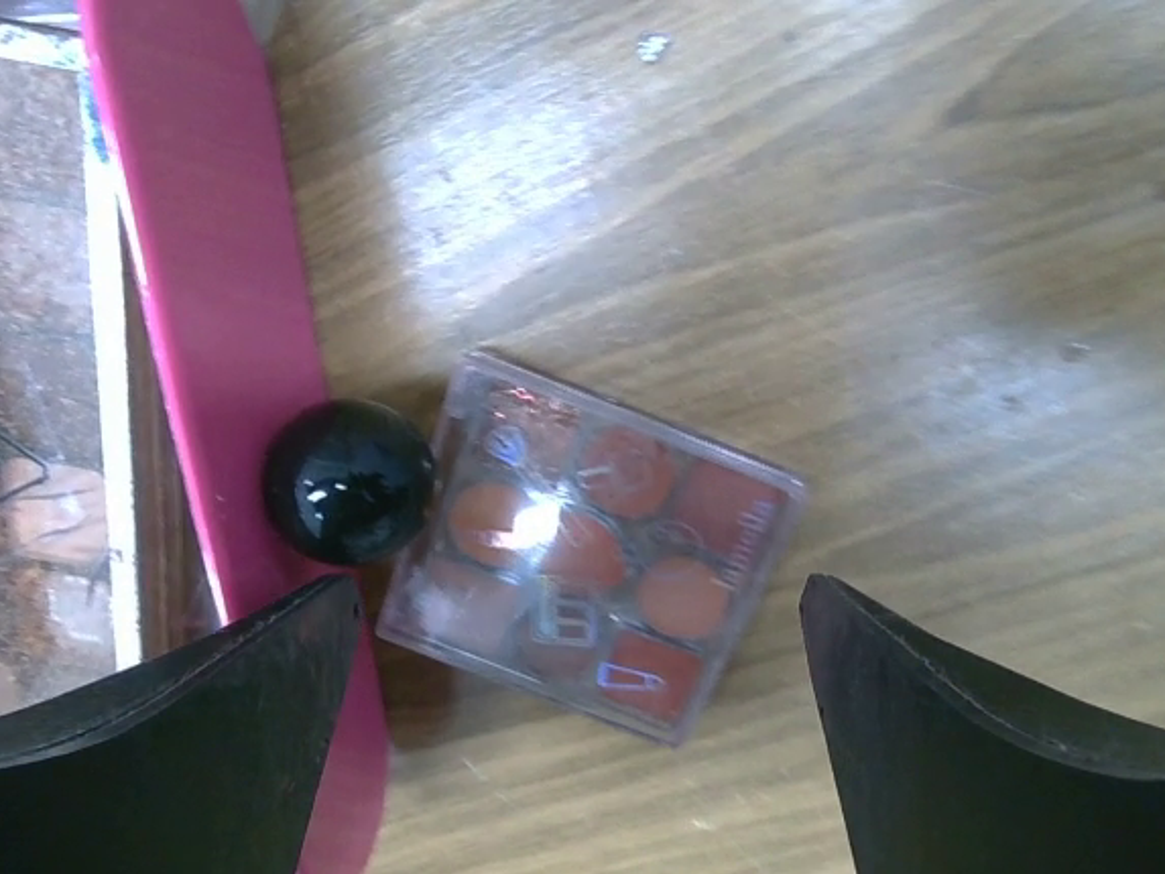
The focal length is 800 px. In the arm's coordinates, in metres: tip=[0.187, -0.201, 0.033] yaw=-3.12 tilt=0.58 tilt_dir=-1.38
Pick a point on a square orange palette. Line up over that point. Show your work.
Square orange palette: pixel (590, 564)
Going straight down, the gripper lands at: (591, 558)
Gap right in the image ≈ 0.000 m
Gap up in the image ≈ -0.002 m
Image right, in the arm's axes = (cos(yaw), sin(yaw)) = (cos(-3.12), sin(-3.12)) = (-1.000, -0.022)
Image up, in the arm's axes = (-sin(yaw), cos(yaw)) = (0.022, -1.000)
Move = gap right × image right + gap up × image up = 0.000 × (-1.000, -0.022) + (-0.002) × (0.022, -1.000) = (0.000, 0.002) m
Goal = tip + move = (0.187, -0.201) + (0.000, 0.002) = (0.187, -0.199) m
Length of the move = √(0.000² + 0.002²) = 0.002 m
Lined up already (within 0.02 m)? 0.002 < 0.02, so yes
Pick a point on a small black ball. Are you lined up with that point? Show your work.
Small black ball: pixel (350, 466)
Going straight down, the gripper lands at: (591, 558)
Gap right in the image ≈ -0.035 m
Gap up in the image ≈ 0.028 m
Image right, in the arm's axes = (cos(yaw), sin(yaw)) = (cos(-3.12), sin(-3.12)) = (-1.000, -0.022)
Image up, in the arm's axes = (-sin(yaw), cos(yaw)) = (0.022, -1.000)
Move = gap right × image right + gap up × image up = -0.035 × (-1.000, -0.022) + 0.028 × (0.022, -1.000) = (0.036, -0.027) m
Goal = tip + move = (0.187, -0.201) + (0.036, -0.027) = (0.223, -0.228) m
Length of the move = √(0.036² + (-0.027)²) = 0.045 m
Lined up (within 0.02 m)? 0.045 ≥ 0.02, so no
